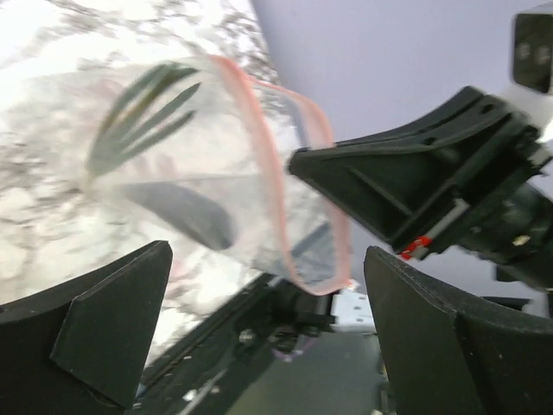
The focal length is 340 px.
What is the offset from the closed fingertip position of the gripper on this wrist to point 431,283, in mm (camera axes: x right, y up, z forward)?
(51, -2, -51)

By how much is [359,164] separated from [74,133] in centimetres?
39.4

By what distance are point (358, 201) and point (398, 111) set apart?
54.6 centimetres

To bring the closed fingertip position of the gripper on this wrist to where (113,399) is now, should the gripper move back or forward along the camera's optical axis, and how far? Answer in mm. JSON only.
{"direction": "back", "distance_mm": 50}

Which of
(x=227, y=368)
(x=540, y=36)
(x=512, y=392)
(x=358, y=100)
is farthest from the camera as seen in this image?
(x=358, y=100)

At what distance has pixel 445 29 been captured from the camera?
587 mm

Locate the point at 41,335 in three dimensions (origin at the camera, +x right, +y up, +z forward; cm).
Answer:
(-4.9, -2.6, 6.9)

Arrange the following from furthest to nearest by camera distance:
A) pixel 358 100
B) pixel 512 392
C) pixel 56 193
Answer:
pixel 358 100 → pixel 56 193 → pixel 512 392

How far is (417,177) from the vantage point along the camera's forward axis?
200mm

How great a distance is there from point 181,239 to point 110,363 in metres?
0.441

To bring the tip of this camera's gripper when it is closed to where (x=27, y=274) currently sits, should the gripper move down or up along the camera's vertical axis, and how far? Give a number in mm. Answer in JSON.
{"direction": "down", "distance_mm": 51}

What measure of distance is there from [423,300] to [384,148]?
12.6 cm

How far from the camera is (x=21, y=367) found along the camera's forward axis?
0.064 meters

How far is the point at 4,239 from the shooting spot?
0.364m

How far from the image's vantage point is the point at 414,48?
2.052 feet

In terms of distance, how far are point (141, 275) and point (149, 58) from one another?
51.2 centimetres

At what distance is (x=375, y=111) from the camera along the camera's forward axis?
2.328 ft

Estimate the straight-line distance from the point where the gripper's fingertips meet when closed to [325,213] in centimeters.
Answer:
9.4

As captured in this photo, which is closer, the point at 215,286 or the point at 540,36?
the point at 540,36

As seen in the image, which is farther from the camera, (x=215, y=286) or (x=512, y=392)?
(x=215, y=286)

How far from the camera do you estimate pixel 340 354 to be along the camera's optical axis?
789 millimetres

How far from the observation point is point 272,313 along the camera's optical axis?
2.063ft

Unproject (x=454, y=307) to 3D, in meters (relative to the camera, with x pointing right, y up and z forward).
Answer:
(0.042, -0.023, 0.080)

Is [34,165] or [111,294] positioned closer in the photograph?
[111,294]

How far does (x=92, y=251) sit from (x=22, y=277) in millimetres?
77

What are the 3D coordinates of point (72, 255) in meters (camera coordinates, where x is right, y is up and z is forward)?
(-0.252, -0.053, 0.410)

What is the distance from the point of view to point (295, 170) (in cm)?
20.7
